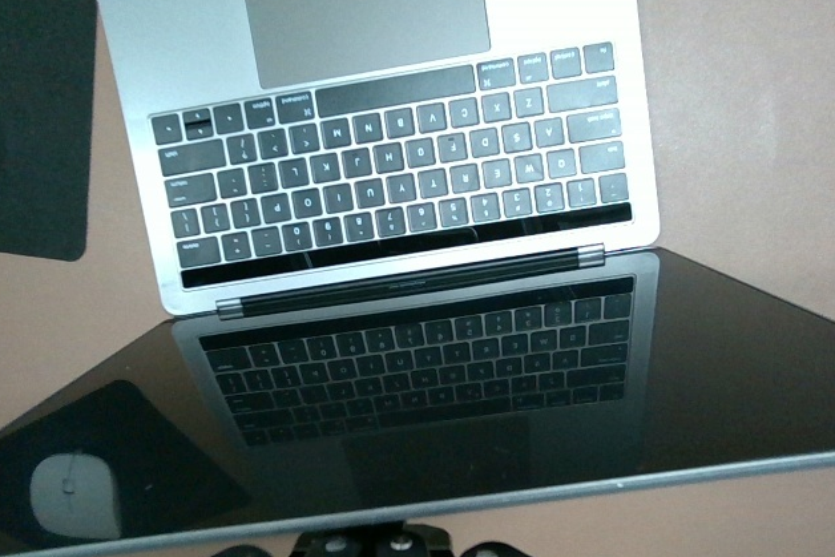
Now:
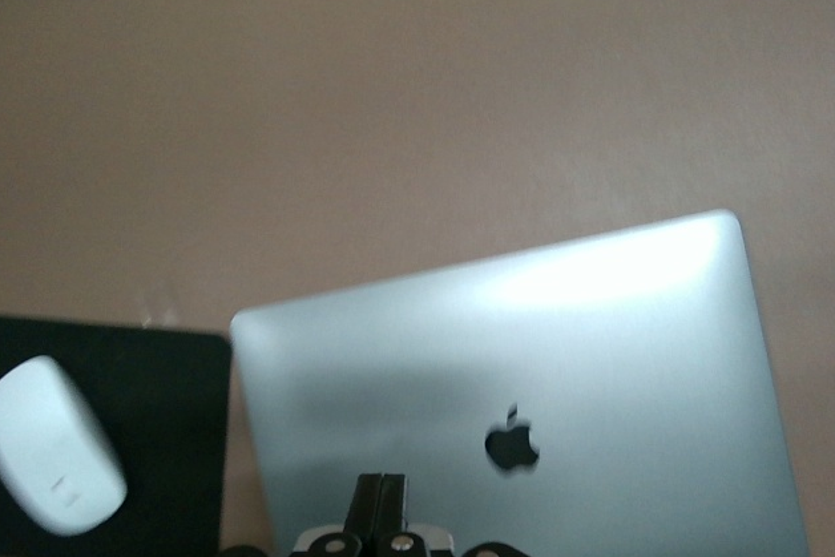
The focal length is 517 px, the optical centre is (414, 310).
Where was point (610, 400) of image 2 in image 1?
[483, 62]
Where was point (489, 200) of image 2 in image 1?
out of view
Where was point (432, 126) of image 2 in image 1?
out of view
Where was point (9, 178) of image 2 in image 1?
out of view
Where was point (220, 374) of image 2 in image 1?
[83, 32]
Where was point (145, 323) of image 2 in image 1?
out of view
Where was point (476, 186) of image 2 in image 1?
out of view
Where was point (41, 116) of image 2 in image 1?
out of view
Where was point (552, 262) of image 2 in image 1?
out of view
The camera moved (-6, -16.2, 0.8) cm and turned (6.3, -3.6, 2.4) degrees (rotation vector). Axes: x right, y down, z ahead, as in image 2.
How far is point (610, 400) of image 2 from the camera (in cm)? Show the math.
In image 1: (483, 62)
Lens distortion: small
Corrected for the turn = (483, 62) rotated by (-6.3, 3.6, -2.4) degrees = (504, 124)
Parallax in y = 124 - 400 = -276 px
Pixels from centre = 124 - 310 = -186 px
Depth = (focal length * move down - pixels from centre * move ahead) / parallax = (517 * (-16.2) - (-186) * 0.8) / (-276) = (-8375.4 - (-148.8)) / (-276) = -8226.6 / (-276) = 29.8 cm
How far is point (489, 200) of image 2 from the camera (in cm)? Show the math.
In image 1: out of view, so can't triangulate
Depth ~ 30.6 cm
